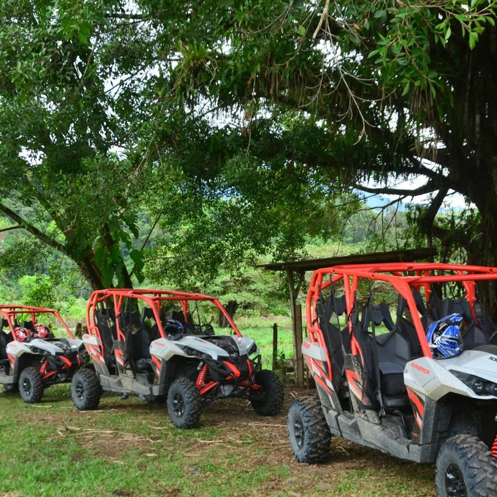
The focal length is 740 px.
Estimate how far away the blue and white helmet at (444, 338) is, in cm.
543.0
